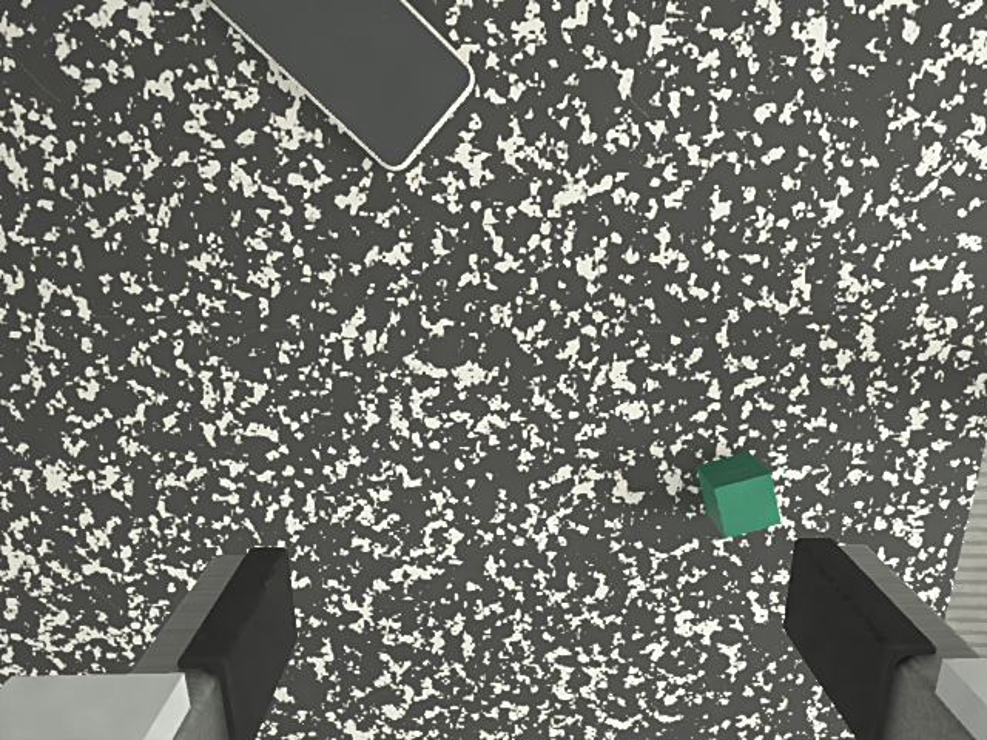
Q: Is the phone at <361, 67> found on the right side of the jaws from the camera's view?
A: No.
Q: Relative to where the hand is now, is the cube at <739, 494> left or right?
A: Right.
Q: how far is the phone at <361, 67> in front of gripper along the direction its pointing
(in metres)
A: Approx. 0.267 metres.
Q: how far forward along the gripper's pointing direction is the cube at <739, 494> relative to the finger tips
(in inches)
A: Approx. 9.1 inches.
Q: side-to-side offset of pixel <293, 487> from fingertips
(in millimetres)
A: Left 136 millimetres.
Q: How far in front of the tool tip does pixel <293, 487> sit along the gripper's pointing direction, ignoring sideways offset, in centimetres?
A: Approx. 26.6 centimetres.
